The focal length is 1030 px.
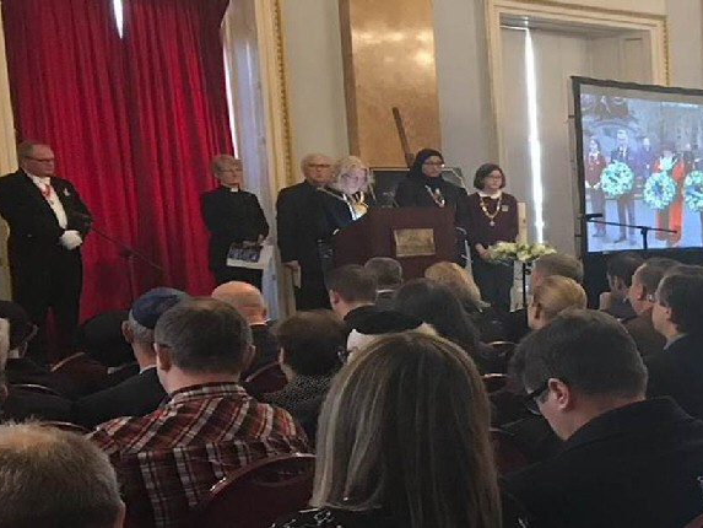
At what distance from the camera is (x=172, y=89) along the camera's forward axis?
6757 millimetres

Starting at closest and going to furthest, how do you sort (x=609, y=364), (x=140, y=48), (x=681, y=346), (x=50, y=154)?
1. (x=609, y=364)
2. (x=681, y=346)
3. (x=50, y=154)
4. (x=140, y=48)

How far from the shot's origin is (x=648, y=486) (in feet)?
5.43

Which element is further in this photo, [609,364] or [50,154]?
[50,154]

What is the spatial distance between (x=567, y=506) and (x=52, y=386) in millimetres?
1771

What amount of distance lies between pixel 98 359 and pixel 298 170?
3789 mm

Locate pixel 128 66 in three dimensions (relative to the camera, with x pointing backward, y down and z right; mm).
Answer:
(-6608, -1263, -1433)

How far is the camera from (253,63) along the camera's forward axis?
6971mm

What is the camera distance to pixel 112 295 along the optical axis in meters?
6.46

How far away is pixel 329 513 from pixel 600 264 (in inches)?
259

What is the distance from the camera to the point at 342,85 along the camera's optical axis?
24.1 feet

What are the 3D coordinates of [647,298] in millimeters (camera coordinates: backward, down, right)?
(-3951, 133, 1125)

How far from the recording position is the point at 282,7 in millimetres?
7064

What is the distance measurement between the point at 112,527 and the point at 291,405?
61.0 inches

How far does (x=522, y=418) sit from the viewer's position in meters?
2.66

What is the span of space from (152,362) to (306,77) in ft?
15.3

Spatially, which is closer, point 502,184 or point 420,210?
point 420,210

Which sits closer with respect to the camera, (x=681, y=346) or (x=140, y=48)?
(x=681, y=346)

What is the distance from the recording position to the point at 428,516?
1297mm

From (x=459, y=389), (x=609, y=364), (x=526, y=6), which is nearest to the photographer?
(x=459, y=389)

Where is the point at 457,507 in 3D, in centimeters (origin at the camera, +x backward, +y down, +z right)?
(-131, 31, 13)

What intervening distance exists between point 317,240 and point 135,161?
131 centimetres

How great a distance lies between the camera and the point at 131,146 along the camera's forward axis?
667 cm
